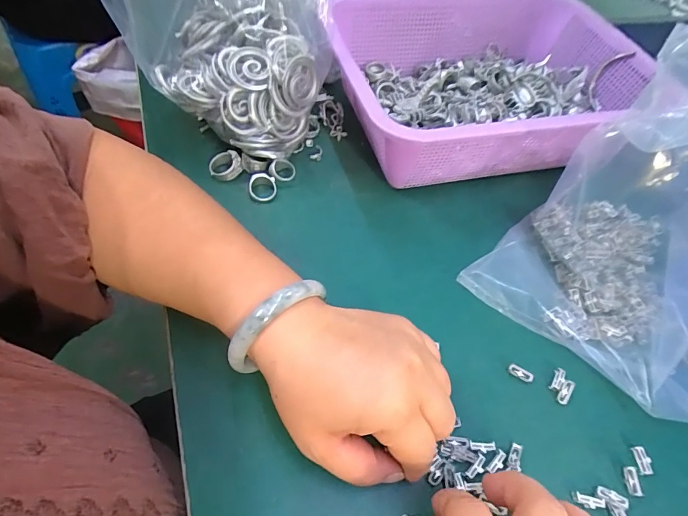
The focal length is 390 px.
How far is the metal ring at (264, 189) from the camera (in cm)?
33.8
